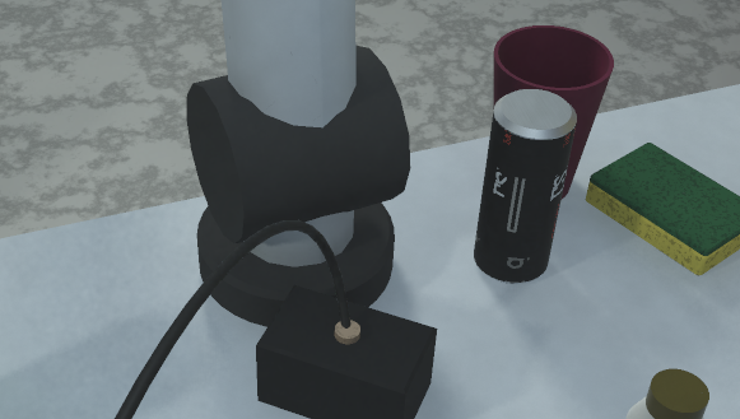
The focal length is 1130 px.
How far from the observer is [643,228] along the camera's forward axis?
836 millimetres

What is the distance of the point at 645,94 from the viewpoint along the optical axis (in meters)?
2.327

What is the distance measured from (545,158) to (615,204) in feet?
0.473

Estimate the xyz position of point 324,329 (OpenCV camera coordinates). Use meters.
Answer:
(-0.028, 0.073, 0.685)

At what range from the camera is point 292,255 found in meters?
0.748

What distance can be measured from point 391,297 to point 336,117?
0.502ft

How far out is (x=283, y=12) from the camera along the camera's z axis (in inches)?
25.28

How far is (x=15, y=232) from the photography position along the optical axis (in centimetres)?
193.3

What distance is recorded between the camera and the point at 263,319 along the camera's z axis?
750 mm

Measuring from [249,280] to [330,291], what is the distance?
5.4cm

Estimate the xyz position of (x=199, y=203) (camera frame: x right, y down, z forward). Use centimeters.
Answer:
(-12.9, -0.5, 85.4)

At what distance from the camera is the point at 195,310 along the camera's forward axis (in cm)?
48.0

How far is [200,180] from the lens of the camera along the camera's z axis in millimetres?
762

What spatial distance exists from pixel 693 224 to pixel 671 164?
69 mm

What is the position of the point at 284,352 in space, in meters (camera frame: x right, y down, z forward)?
(-0.051, 0.085, 0.670)

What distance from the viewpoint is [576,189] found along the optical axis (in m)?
0.886
